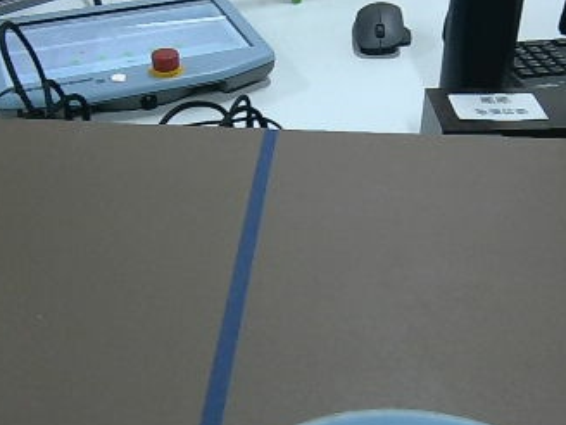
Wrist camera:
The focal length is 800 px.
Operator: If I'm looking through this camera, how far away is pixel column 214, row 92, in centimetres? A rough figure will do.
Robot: 85 centimetres
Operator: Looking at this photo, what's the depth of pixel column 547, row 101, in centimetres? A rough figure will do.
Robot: 71 centimetres
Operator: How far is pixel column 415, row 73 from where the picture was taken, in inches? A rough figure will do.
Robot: 36 inches
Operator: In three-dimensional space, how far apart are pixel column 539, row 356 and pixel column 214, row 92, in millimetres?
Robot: 535 millimetres
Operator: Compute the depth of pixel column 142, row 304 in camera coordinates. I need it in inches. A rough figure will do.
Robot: 17 inches
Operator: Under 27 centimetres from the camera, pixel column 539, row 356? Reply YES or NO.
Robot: NO
